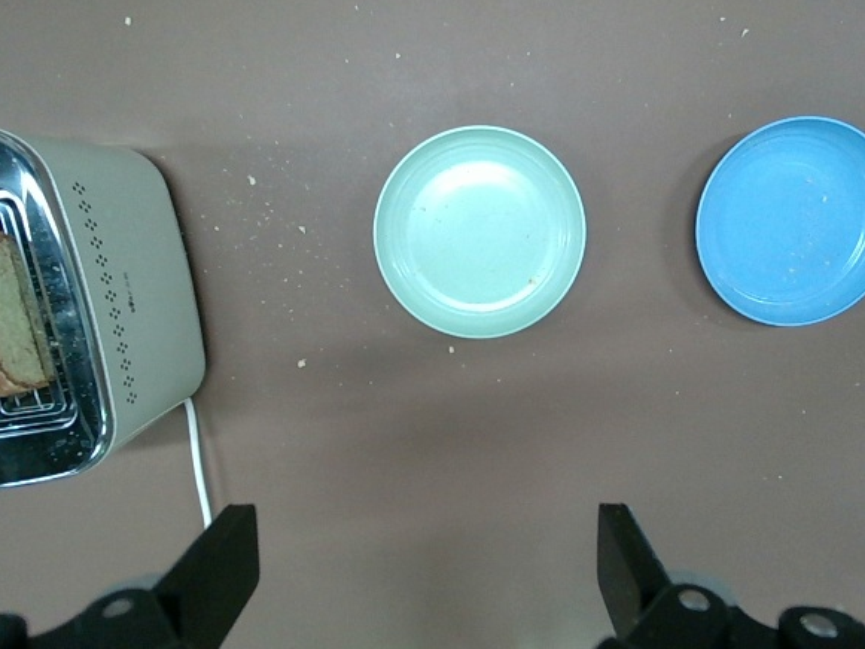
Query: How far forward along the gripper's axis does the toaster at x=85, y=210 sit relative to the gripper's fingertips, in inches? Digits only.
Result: 9.9
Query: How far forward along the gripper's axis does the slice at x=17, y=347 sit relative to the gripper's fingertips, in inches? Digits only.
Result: 8.2
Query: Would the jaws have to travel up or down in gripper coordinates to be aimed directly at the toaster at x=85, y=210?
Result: up
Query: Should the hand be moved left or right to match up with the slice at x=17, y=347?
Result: left
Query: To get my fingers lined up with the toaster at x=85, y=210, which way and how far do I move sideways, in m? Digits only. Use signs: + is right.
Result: -0.261
